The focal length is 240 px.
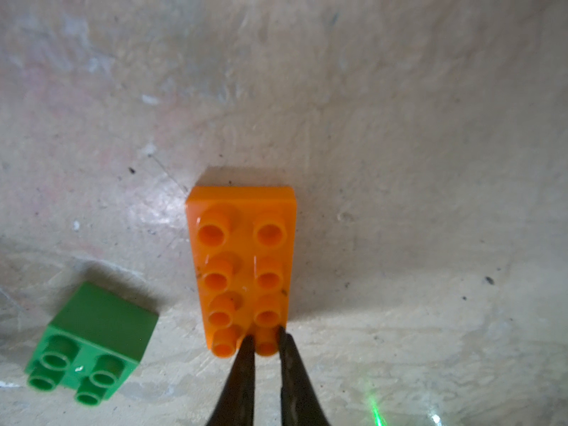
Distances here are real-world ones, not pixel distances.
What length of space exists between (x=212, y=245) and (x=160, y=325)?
0.06 m

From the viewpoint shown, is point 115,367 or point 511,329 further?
point 511,329

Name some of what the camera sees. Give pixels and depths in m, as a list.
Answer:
- green square brick (92, 343): 0.077 m
- table (405, 147): 0.074 m
- orange brick (243, 257): 0.074 m

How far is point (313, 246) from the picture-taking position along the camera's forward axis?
0.09 meters

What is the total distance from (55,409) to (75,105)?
0.17 meters

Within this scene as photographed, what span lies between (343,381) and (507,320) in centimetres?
8.1

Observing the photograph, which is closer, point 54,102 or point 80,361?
point 54,102

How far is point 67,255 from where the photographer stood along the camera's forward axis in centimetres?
8.2

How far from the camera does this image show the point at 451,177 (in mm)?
80

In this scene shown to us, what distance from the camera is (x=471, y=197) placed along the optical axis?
8.4 centimetres

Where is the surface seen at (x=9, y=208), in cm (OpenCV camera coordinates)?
(-9.0, -0.1, 7.1)

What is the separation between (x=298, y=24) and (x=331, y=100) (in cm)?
1.9

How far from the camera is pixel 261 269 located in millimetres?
73

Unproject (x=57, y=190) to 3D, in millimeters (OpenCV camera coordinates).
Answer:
(-72, -7, 70)

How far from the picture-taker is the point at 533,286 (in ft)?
0.35

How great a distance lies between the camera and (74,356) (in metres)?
0.08

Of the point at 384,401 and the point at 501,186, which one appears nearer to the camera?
the point at 501,186

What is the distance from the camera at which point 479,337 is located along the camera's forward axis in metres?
0.12
